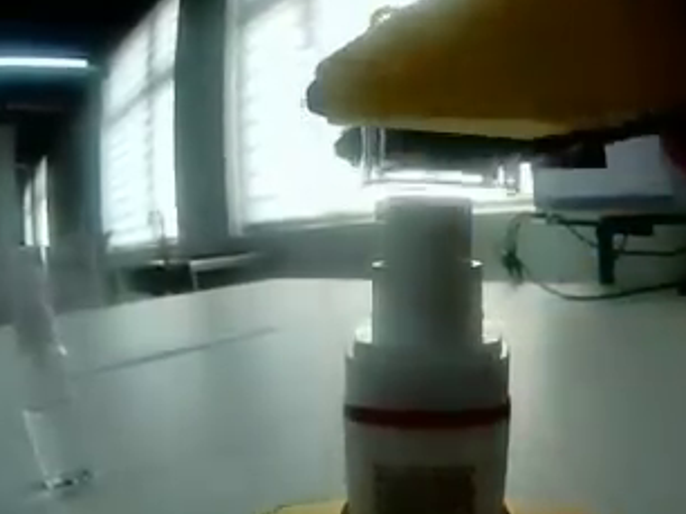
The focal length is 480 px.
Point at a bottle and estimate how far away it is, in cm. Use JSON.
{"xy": [427, 371], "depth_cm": 7.5}
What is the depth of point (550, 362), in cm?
36.3
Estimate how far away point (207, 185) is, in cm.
241.2
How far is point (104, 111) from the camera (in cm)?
349.0
